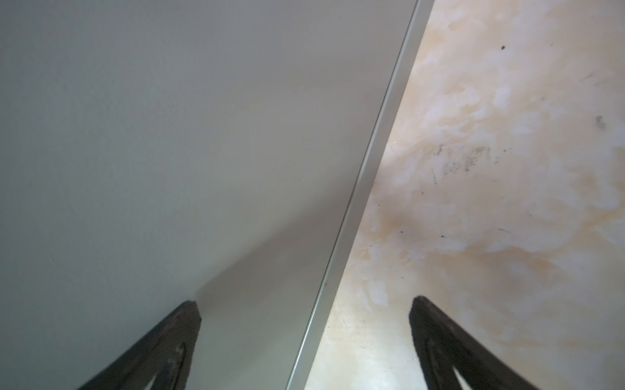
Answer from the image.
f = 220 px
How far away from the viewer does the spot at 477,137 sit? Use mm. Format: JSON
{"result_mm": 138}

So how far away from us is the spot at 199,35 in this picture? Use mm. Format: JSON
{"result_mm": 79}

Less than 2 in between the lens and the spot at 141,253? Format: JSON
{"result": false}

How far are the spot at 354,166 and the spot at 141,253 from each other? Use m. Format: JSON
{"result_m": 0.130}

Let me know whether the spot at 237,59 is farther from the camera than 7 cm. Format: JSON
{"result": true}

